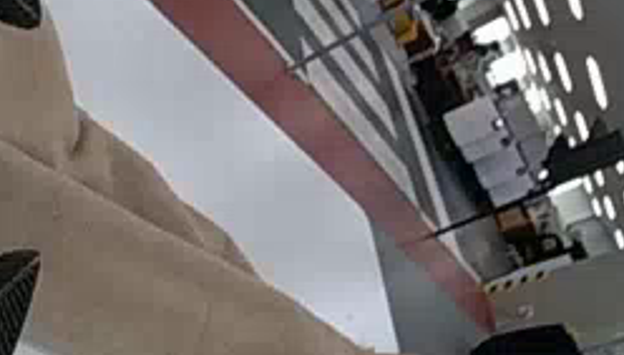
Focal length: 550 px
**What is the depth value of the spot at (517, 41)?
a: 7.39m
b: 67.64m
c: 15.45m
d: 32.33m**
a

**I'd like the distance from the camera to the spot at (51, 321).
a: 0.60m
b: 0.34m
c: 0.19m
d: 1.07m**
b

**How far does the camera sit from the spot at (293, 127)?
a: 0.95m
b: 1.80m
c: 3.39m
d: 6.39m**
c

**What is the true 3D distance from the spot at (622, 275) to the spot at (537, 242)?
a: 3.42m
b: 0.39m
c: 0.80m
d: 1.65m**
d

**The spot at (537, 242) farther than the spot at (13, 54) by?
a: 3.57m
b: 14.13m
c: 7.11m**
c

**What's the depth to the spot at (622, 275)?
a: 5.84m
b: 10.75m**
a

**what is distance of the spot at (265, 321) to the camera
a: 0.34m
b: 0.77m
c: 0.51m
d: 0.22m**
c

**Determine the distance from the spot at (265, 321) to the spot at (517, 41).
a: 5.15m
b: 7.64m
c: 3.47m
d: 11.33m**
b

